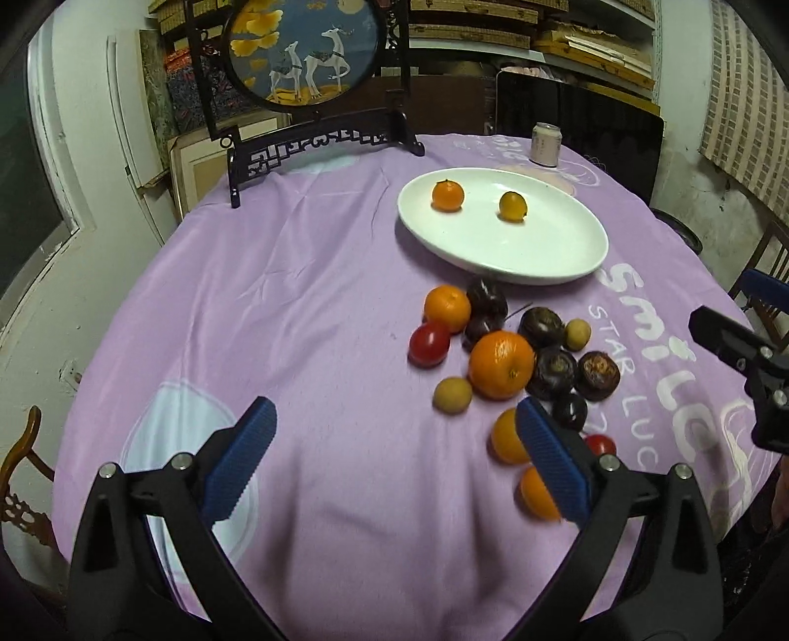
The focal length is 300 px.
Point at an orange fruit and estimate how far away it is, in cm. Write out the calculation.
Pixel: (502, 357)
Opposite edges: (490, 398), (512, 332)
Span in pixels = sqrt((512 - 490)^2 + (398 - 332)^2) = 70 px
Real span ≈ 4.6 cm
Depth = focal length * real span / span in pixels = 300 * 4.6 / 70 = 19.7 cm
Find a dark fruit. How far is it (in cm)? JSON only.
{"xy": [598, 373], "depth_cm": 18.7}
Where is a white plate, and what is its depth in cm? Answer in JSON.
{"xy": [560, 243], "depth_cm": 31.9}
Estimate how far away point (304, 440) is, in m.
0.18
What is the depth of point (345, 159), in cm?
56.3
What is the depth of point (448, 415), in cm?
19.3
